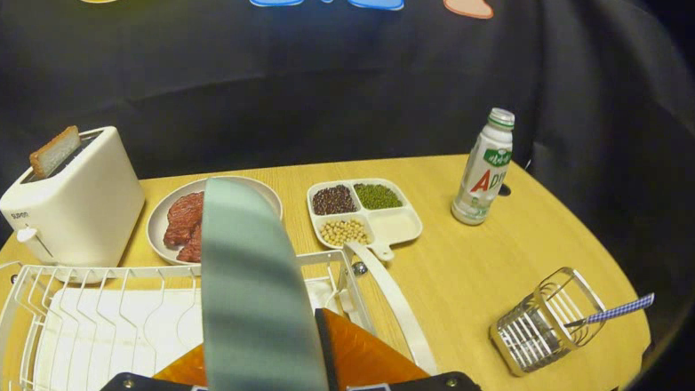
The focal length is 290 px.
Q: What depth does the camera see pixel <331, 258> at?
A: 27.0 cm.
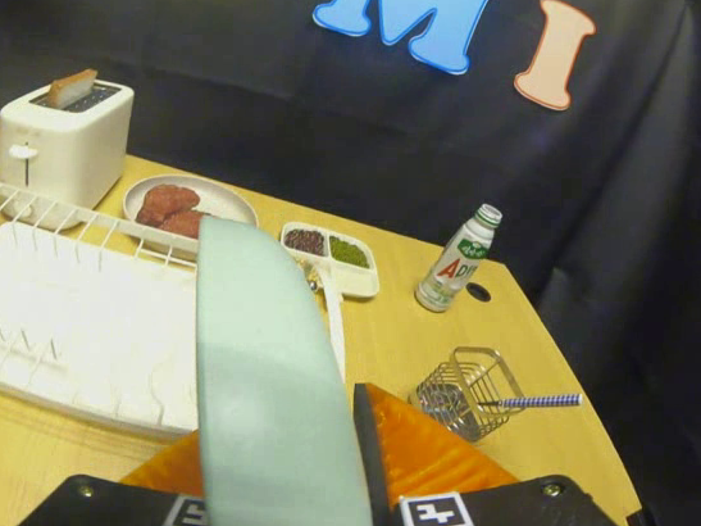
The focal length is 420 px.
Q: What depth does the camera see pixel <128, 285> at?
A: 43.1 cm.
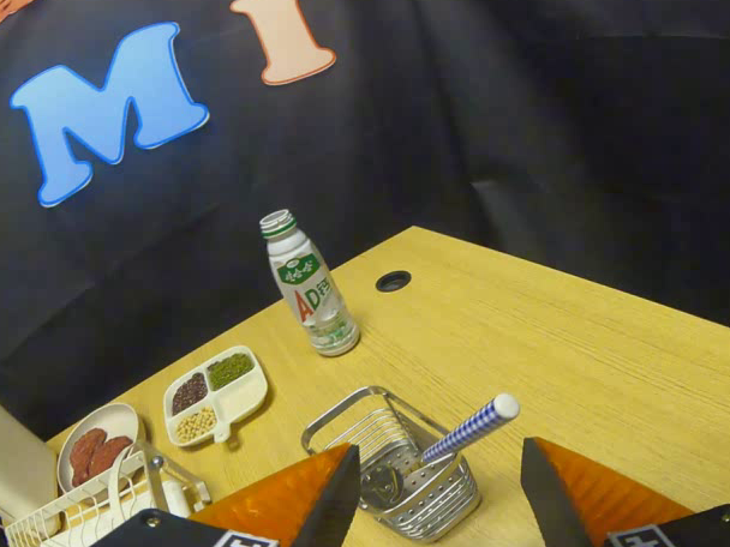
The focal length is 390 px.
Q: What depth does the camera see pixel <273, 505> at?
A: 9.5 cm.
